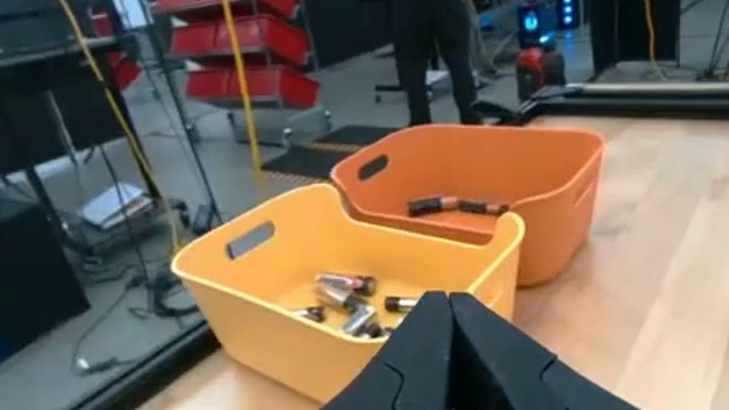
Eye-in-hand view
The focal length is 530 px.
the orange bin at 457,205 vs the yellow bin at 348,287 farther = the orange bin
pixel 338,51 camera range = 499.4 centimeters
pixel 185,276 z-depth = 32.3 centimeters
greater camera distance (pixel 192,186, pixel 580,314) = pixel 192,186
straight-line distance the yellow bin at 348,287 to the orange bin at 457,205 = 16.1 centimeters
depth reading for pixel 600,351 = 30.6 centimeters
